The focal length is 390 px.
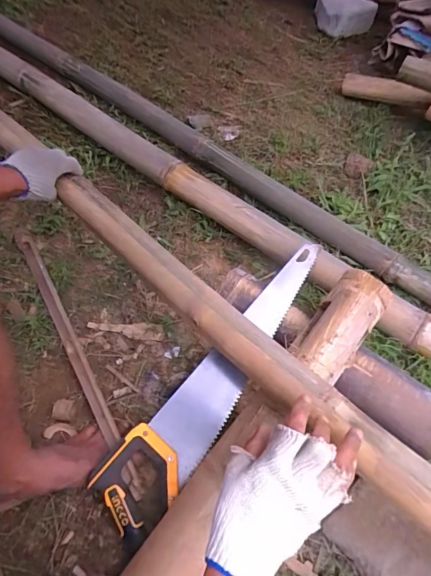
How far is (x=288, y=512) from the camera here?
1.217 feet

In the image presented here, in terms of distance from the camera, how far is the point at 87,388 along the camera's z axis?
719 mm

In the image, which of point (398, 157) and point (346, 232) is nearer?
point (346, 232)

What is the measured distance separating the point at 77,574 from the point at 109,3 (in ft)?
5.944

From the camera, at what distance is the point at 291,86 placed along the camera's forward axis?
4.041 ft

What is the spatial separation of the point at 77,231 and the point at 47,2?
1188 mm

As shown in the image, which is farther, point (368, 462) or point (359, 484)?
point (359, 484)

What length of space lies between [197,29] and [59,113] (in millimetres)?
663

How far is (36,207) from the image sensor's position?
0.990 meters

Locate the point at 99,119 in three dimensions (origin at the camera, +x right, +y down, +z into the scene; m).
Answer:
(-0.310, -0.449, 1.037)

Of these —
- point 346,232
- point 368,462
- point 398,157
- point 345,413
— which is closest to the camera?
point 368,462

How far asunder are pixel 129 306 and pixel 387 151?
80.1 centimetres

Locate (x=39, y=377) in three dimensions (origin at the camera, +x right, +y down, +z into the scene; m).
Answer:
(-0.339, 0.173, 0.748)

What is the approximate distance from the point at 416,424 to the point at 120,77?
126.4cm

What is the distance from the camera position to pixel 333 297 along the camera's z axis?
24.55 inches

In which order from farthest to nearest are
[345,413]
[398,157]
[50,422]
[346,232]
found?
[398,157]
[346,232]
[50,422]
[345,413]

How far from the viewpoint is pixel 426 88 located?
98.3 cm

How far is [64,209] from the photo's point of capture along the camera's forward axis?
96.7 centimetres

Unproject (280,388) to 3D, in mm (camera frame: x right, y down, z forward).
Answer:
(83, 127, 496)

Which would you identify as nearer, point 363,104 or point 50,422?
point 50,422

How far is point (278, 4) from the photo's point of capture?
1.501 metres

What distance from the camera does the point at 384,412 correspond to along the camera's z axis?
0.613m

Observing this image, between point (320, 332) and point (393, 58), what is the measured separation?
3.420ft
